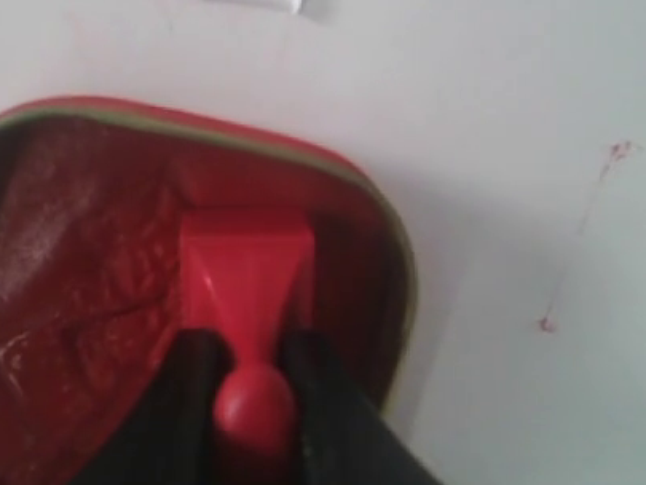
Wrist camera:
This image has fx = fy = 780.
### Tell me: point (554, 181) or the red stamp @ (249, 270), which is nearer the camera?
The red stamp @ (249, 270)

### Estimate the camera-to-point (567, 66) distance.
About 148 mm

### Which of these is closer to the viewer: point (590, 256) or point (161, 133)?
Point (161, 133)

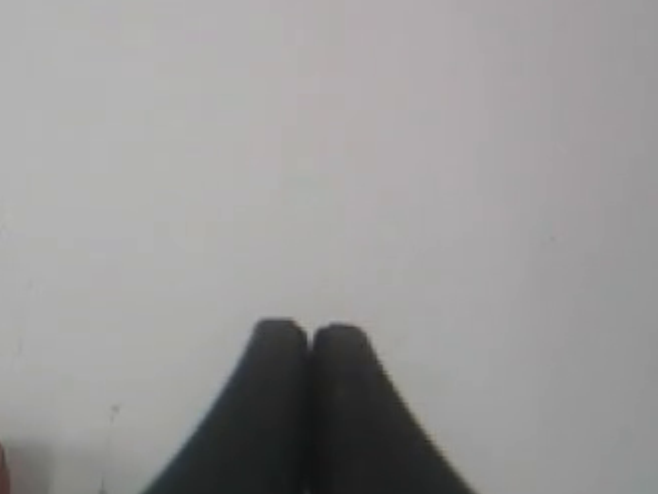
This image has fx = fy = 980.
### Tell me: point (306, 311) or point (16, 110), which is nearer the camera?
Point (306, 311)

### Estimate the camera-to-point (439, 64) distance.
About 562 mm

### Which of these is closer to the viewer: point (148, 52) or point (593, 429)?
Point (593, 429)

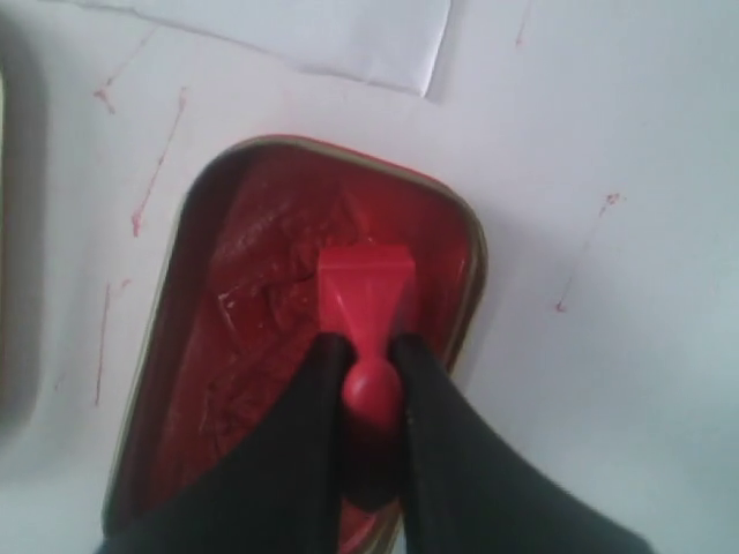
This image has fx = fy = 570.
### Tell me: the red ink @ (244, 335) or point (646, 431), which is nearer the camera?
The red ink @ (244, 335)

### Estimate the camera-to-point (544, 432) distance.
About 192 mm

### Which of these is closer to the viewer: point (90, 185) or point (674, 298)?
Point (90, 185)

